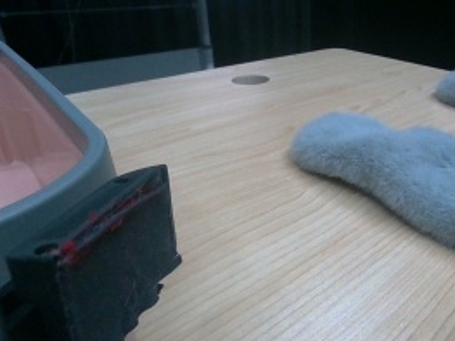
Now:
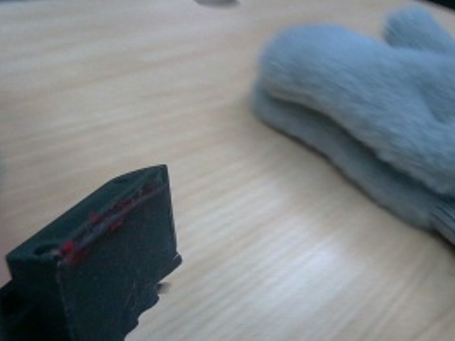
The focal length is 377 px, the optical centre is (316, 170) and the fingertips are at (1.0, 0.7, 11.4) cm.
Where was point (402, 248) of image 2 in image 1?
[450, 270]
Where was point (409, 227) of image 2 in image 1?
[454, 251]
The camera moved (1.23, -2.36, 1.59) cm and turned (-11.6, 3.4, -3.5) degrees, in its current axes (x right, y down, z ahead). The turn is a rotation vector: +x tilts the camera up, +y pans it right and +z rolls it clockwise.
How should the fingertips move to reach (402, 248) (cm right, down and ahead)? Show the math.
Match in image 1: (450, 270)
Lens distortion: small
Corrected for the turn = (450, 270) rotated by (11.6, -3.4, 3.5) degrees = (418, 197)
Shift in y = 197 - 248 = -51 px
Pixels from centre = 197 - 170 = 27 px
Depth = (focal length · move down - pixels from centre · move ahead) / shift = (377 · (-2.36) - 27 · 1.59) / (-51) = (-889.72 - 42.93) / (-51) = -932.65 / (-51) = 18.3 cm
Right of the camera = (x - centre x) · depth / focal length = (402 - 316) · 18.3 / 377 = 4.2 cm
Down from the camera = (y - centre y) · depth / focal length = (248 - 170) · 18.3 / 377 = 3.8 cm
Offset = (right, down, depth) - fingertips = (4.2, 3.8, 18.3) - (1.0, 0.7, 11.4) = (3.2, 3.1, 6.9) cm
If I closed now, would that point be between the fingertips? no
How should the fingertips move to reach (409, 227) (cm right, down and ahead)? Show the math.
Match in image 1: (454, 251)
Lens distortion: small
Corrected for the turn = (454, 251) rotated by (11.6, -3.4, 3.5) degrees = (423, 180)
Shift in y = 180 - 227 = -47 px
Pixels from centre = 180 - 170 = 10 px
Depth = (focal length · move down - pixels from centre · move ahead) / shift = (377 · (-2.36) - 10 · 1.59) / (-47) = (-889.72 - 15.9) / (-47) = -905.62 / (-47) = 19.3 cm
Right of the camera = (x - centre x) · depth / focal length = (409 - 316) · 19.3 / 377 = 4.8 cm
Down from the camera = (y - centre y) · depth / focal length = (227 - 170) · 19.3 / 377 = 2.9 cm
Offset = (right, down, depth) - fingertips = (4.8, 2.9, 19.3) - (1.0, 0.7, 11.4) = (3.8, 2.2, 7.9) cm
If I closed now, would that point be between the fingertips? no
